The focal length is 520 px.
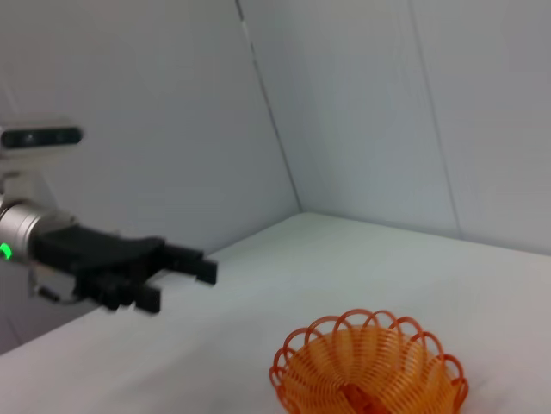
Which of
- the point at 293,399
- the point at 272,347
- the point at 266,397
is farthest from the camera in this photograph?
the point at 272,347

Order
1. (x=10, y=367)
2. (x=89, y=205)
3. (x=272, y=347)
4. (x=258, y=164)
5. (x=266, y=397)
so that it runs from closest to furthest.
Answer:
(x=266, y=397)
(x=272, y=347)
(x=10, y=367)
(x=89, y=205)
(x=258, y=164)

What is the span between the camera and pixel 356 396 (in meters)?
0.419

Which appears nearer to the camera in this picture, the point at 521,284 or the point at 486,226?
the point at 521,284

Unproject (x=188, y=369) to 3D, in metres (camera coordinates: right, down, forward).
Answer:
(-0.100, 0.173, 0.562)

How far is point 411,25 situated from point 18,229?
46.1cm

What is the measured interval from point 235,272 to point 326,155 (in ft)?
0.794

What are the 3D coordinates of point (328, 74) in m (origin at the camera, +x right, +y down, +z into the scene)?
(0.070, -0.196, 0.765)

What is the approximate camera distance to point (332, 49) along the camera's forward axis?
73.5 centimetres

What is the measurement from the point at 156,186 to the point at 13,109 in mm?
237

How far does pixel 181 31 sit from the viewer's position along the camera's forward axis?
863 millimetres

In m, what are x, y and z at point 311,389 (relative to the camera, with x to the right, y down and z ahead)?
(0.025, 0.150, 0.436)

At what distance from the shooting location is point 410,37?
606 millimetres

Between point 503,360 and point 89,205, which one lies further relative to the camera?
point 89,205

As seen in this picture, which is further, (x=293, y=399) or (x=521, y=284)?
(x=521, y=284)

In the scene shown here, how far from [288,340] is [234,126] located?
54.1cm

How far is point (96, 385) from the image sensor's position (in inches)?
23.49

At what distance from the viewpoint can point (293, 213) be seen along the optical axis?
100.1 centimetres

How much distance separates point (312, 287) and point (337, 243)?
0.449ft

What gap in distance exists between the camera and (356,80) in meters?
0.715

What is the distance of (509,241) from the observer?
1.968ft

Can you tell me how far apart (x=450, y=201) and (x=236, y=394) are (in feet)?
1.160

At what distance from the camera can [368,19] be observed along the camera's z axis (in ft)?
2.142
